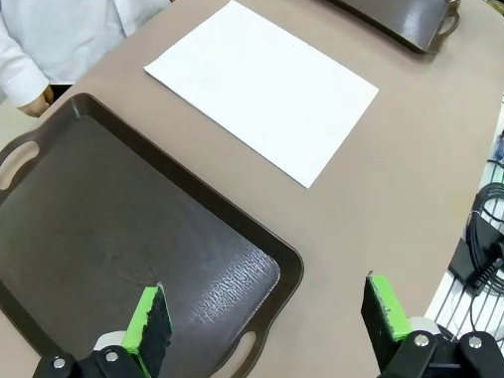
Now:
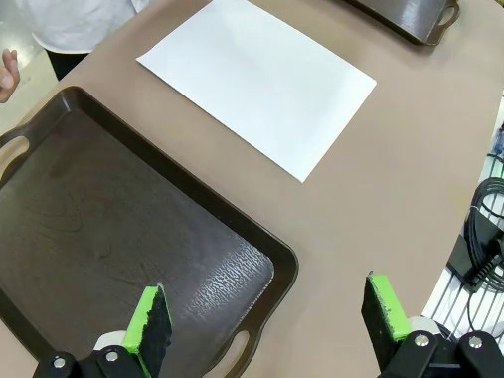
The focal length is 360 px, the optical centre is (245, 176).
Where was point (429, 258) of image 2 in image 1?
[432, 261]
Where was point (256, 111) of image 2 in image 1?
[262, 119]
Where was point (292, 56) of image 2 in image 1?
[296, 65]
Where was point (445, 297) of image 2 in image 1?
[448, 301]
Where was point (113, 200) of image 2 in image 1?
[122, 204]
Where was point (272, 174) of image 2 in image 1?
[278, 179]
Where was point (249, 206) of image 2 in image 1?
[255, 210]
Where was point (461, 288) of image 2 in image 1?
[464, 292]
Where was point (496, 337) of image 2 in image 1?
[499, 340]
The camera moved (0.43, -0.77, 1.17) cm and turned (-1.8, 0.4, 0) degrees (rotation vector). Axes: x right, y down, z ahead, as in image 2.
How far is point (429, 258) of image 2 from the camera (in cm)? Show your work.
In image 1: (432, 261)
Lens distortion: too large to triangulate
Estimated depth ≈ 42.6 cm
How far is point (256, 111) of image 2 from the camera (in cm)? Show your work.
In image 1: (262, 119)
Lens distortion: small
Without the rotation = (262, 119) rotated by (1.8, -0.4, 0) degrees = (260, 107)
Parallax in x = 260 - 256 = 4 px, too small to triangulate
Estimated depth ≈ 47.9 cm
